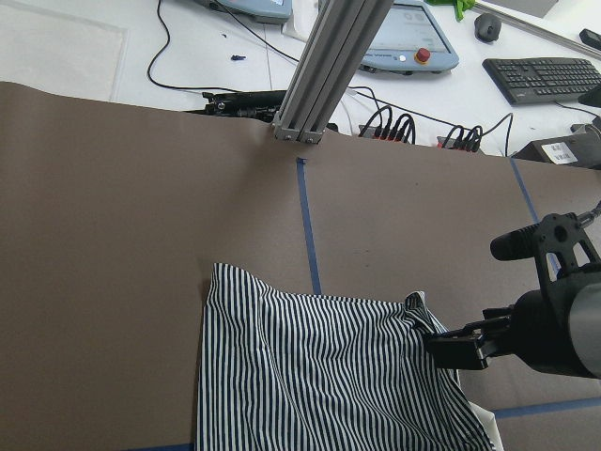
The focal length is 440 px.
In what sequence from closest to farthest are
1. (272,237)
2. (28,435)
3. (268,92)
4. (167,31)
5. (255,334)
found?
(28,435) < (255,334) < (272,237) < (268,92) < (167,31)

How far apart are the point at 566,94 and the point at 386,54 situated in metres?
0.54

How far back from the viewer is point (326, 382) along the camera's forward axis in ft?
1.49

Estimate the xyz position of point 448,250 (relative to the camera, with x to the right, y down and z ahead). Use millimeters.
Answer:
(206, 31, 610)

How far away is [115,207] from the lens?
482mm

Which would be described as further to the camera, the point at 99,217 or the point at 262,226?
the point at 262,226

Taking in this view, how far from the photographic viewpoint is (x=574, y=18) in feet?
4.63

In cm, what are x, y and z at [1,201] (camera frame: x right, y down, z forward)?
(-30.6, -2.7, 44.5)

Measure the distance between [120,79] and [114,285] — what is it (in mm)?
409

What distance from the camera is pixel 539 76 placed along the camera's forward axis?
3.703 ft

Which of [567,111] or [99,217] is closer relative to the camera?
[99,217]

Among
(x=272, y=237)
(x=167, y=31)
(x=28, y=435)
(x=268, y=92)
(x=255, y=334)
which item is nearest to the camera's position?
(x=28, y=435)

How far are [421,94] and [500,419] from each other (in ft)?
2.24

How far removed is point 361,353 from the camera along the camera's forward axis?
1.592 feet

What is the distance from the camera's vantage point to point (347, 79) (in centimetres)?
52.7

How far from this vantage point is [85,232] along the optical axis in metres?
0.46

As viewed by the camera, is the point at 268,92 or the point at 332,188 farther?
the point at 268,92

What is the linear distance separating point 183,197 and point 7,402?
0.854 ft

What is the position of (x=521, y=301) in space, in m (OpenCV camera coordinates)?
(0.198, 0.065, 0.391)

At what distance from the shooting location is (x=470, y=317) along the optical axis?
1.858 feet

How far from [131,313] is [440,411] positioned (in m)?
0.34

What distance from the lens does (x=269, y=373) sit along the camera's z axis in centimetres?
44.0

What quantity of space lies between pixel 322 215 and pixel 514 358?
0.998 feet
